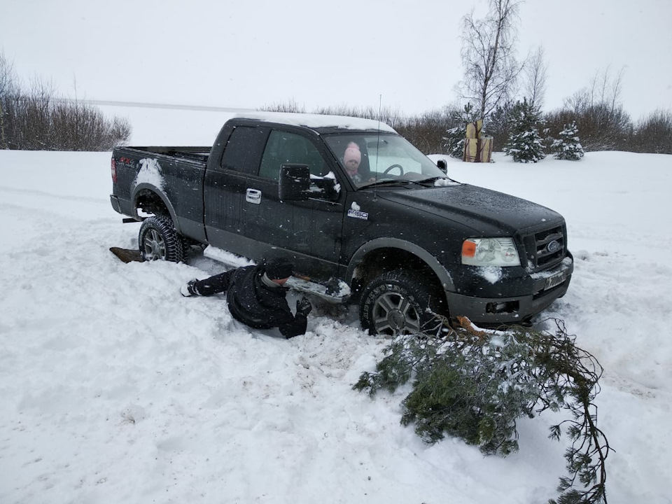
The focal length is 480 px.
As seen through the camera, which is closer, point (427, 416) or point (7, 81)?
point (427, 416)

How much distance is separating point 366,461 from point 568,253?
288 centimetres

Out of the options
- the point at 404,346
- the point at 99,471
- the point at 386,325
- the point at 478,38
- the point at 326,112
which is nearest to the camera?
the point at 99,471

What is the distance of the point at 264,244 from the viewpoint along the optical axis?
4.92 metres

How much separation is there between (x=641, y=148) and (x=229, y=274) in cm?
2860

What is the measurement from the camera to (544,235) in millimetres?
4043

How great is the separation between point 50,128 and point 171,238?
2099 cm

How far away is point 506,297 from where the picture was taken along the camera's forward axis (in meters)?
3.71

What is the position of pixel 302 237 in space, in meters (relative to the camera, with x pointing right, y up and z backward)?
(-0.32, 0.14, -4.59)

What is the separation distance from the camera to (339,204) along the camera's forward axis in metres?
4.29

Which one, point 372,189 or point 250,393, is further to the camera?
point 372,189

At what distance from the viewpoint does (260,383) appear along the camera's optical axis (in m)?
3.54

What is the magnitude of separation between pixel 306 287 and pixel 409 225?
1.21m

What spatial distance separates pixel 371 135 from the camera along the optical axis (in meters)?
4.95

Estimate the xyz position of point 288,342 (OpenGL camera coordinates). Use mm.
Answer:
(-428, -809, -4297)

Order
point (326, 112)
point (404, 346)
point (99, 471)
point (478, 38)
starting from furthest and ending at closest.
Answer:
point (326, 112), point (478, 38), point (404, 346), point (99, 471)

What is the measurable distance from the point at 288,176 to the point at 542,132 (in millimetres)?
18888

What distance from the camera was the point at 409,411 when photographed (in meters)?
3.06

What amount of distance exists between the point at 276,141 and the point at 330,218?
111 cm

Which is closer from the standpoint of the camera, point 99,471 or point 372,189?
point 99,471

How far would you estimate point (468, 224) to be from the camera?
3744 mm

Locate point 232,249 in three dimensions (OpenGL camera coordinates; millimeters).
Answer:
(-1143, 27, -5293)

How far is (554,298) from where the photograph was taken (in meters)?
4.20
